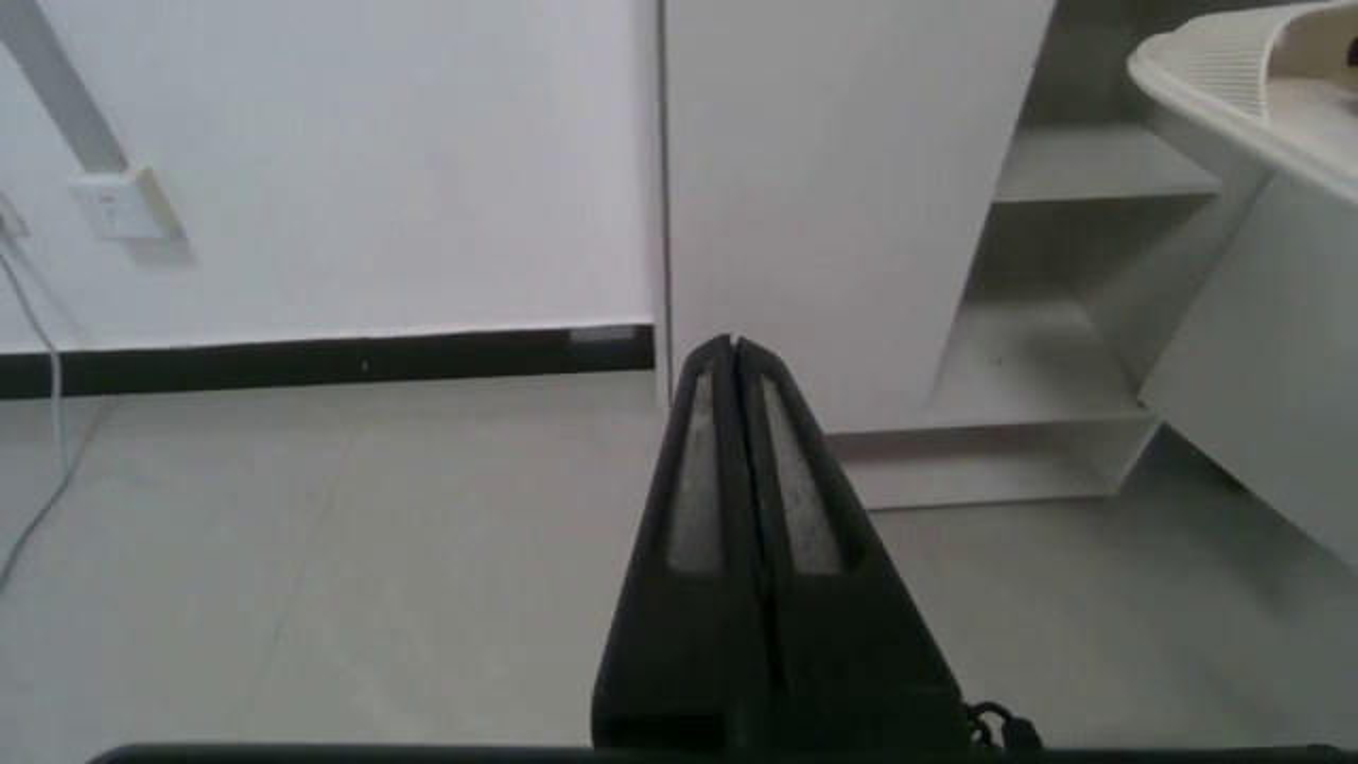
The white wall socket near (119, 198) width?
7cm

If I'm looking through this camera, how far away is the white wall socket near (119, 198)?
58cm

